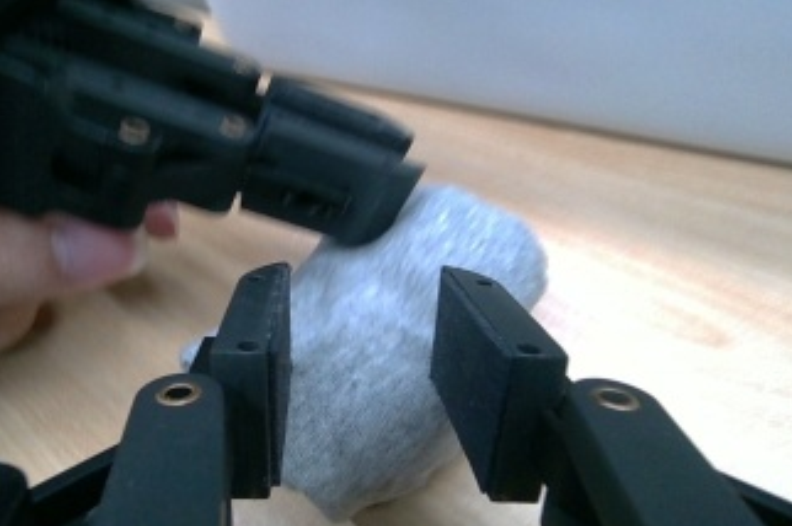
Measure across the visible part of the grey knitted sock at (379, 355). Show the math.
Actual size ≈ 7.0 cm
Opposite edges: (308, 495), (464, 192)
Size in pixels = √((464 − 308)² + (495 − 192)²) = 341 px
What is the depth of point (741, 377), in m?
0.124
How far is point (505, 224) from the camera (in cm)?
11.0
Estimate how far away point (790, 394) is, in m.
0.119
